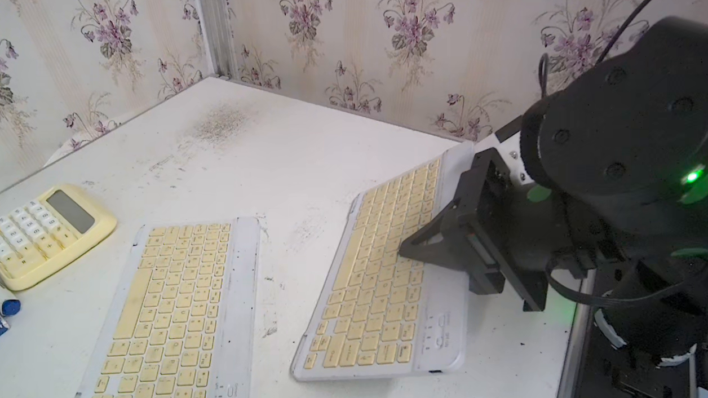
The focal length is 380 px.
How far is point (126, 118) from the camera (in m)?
0.716
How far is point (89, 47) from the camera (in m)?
0.636
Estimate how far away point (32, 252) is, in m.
0.418
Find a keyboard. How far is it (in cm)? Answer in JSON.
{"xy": [165, 387], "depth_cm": 32.4}
